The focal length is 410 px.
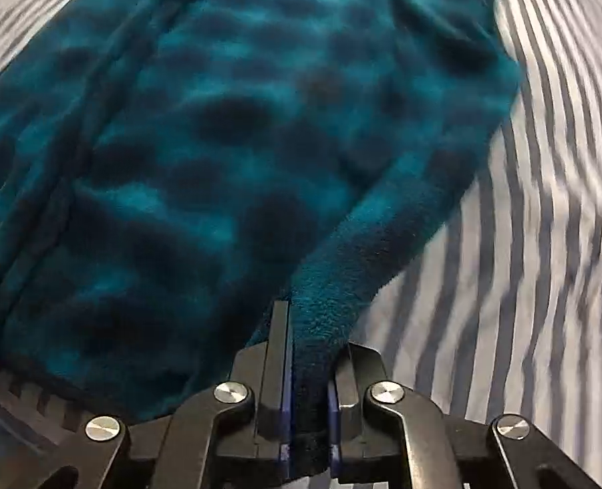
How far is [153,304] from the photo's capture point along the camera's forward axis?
7.58 inches

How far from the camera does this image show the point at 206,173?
0.219 m

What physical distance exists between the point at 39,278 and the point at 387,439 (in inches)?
7.94

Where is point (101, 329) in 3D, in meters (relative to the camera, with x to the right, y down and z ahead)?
(-0.100, 0.045, 0.186)

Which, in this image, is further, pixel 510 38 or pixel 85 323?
pixel 510 38

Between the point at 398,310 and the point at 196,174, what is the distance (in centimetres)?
13.2

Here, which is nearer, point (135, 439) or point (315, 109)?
point (135, 439)

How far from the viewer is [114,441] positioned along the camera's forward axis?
6.5cm

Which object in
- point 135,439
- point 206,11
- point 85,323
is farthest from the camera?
point 206,11

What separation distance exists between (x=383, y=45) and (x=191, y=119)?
5.70 inches

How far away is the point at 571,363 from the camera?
0.646 feet

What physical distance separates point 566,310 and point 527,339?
3.5cm

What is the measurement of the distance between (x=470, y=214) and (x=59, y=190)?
247mm

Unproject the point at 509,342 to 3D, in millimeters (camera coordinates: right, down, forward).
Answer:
(116, 58, 205)

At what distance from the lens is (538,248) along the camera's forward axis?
226 mm

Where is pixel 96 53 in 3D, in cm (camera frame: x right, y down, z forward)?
(-15.2, -13.7, 25.0)

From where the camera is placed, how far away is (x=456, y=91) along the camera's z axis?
24.3cm

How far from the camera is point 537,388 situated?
0.193 metres

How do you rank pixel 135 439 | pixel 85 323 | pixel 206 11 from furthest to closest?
pixel 206 11 → pixel 85 323 → pixel 135 439

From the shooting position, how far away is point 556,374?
7.68 inches

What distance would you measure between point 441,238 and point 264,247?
102 mm

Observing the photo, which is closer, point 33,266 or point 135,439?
point 135,439

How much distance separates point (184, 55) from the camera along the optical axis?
260 millimetres
